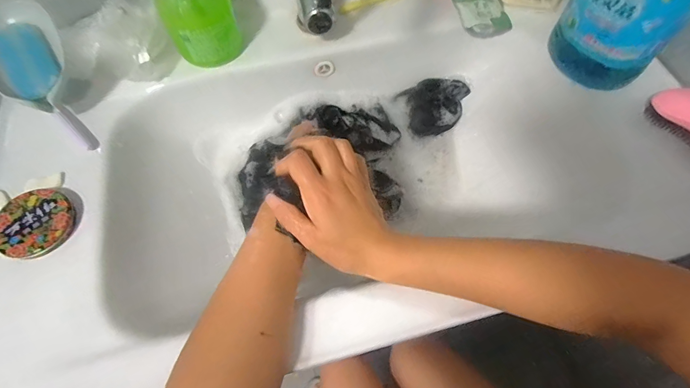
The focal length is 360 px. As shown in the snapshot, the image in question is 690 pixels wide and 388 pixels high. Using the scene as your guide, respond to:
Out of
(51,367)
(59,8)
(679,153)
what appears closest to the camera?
(51,367)

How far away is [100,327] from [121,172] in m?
0.174

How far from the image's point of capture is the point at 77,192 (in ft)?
1.304

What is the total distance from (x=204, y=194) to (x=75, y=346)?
0.719ft

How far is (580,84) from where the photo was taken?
0.443 meters

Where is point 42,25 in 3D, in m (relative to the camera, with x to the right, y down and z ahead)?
(-0.333, -0.186, 0.396)

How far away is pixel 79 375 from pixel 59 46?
347 mm

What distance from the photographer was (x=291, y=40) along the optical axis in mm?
490

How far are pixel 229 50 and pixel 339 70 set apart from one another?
0.491ft

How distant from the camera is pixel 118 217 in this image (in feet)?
1.293

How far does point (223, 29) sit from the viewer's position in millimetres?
430

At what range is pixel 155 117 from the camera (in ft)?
1.519

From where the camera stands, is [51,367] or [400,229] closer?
[51,367]

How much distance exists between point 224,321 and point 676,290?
316 mm

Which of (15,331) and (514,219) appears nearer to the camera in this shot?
(15,331)

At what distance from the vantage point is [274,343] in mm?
285

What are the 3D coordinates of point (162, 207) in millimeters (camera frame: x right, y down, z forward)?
(-227, 17, 445)

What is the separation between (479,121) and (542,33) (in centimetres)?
13.5

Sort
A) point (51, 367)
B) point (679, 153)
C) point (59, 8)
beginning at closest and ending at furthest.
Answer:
1. point (51, 367)
2. point (679, 153)
3. point (59, 8)

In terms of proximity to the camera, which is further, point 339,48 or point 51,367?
point 339,48

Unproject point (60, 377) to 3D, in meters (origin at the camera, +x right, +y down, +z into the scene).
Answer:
(-0.248, 0.160, 0.314)

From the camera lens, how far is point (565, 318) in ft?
0.892

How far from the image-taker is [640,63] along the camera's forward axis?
38.8cm
